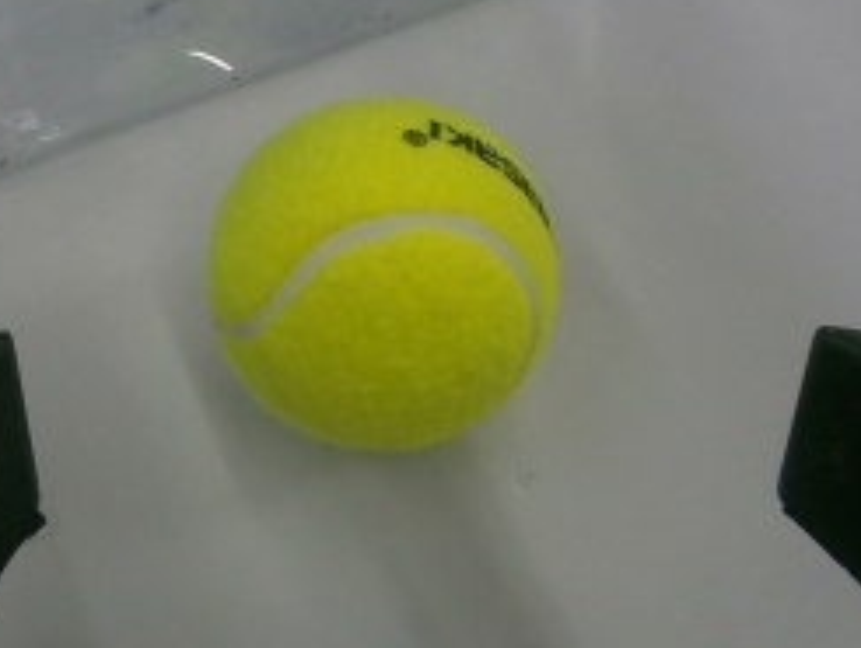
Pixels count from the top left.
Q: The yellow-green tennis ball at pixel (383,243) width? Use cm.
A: 6.1 cm
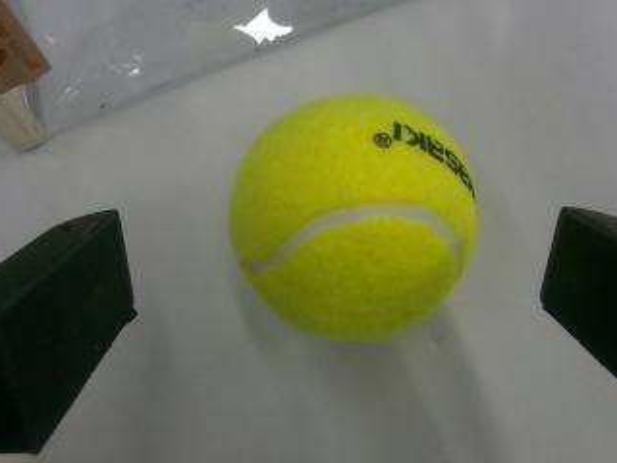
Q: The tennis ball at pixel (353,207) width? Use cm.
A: 5.9 cm
